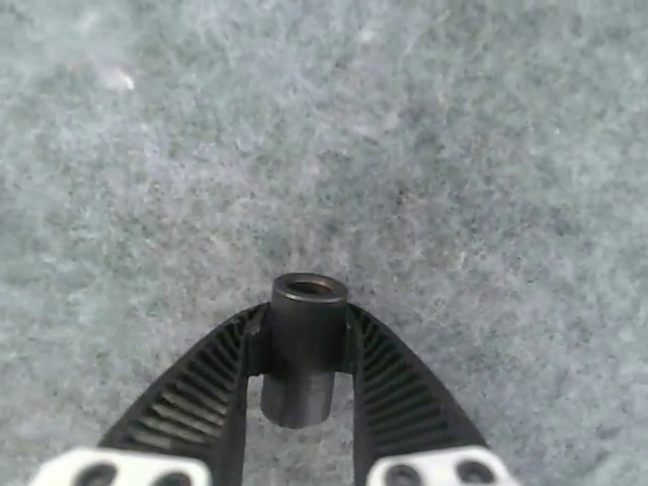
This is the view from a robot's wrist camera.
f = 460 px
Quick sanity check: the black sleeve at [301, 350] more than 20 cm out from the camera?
no
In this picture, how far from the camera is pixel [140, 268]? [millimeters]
Estimated at 118 mm.
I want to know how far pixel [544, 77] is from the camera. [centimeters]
It's 12.1 cm away.
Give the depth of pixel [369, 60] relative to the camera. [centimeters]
Its depth is about 11.7 cm.
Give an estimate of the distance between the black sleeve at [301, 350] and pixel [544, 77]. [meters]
About 0.095 m apart.
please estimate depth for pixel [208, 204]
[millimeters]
Pixel [208, 204] sits about 118 mm away.
